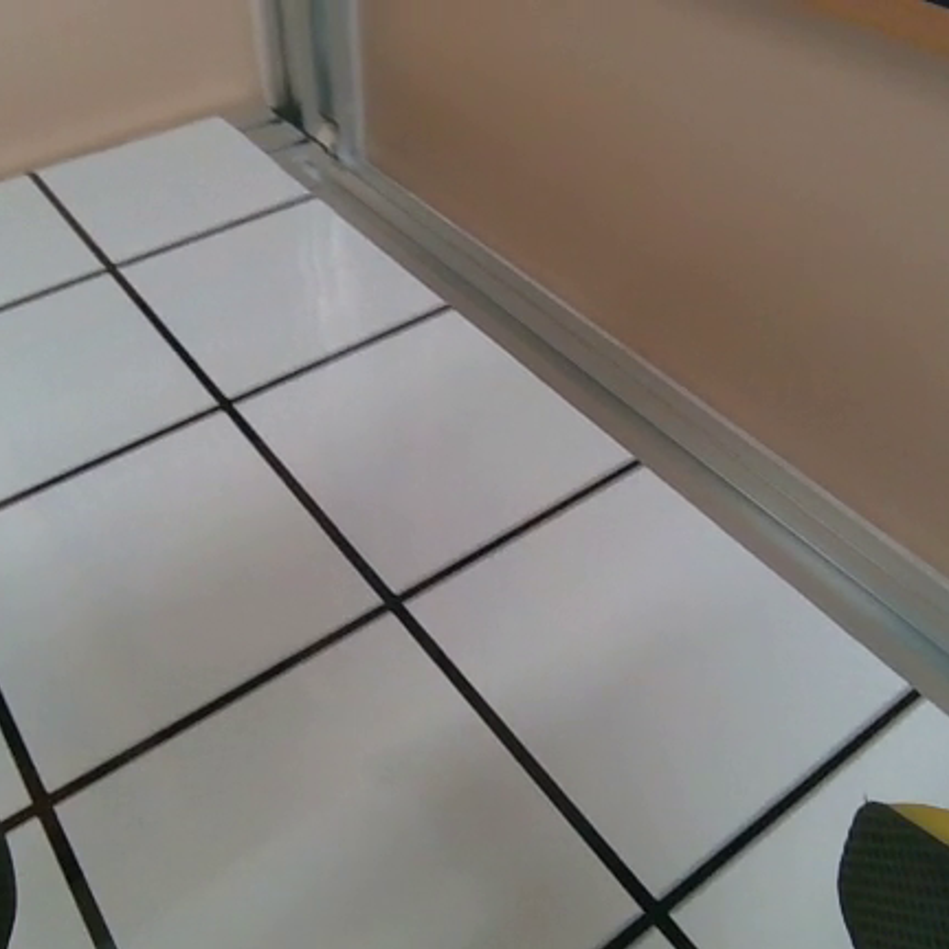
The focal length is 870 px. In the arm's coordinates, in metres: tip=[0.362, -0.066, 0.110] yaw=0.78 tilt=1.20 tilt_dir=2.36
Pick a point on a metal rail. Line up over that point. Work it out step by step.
Metal rail: pixel (675, 453)
Where the gripper would land: below the image
Error right in the image ≈ 0.079 m
Error up in the image ≈ 0.167 m
Image right, in the arm's axes = (cos(yaw), sin(yaw)) = (cos(0.78), sin(0.78)) = (0.711, 0.703)
Image up, in the arm's axes = (-sin(yaw), cos(yaw)) = (-0.703, 0.711)
Move = error right × image right + error up × image up = 0.079 × (0.711, 0.703) + 0.167 × (-0.703, 0.711) = (-0.061, 0.174) m
New position = tip + move = (0.362, -0.066) + (-0.061, 0.174) = (0.301, 0.108) m
Distance to move = √((-0.061)² + 0.174²) = 0.184 m
Lined up to begin with (within 0.02 m)? 0.184 ≥ 0.02, so no
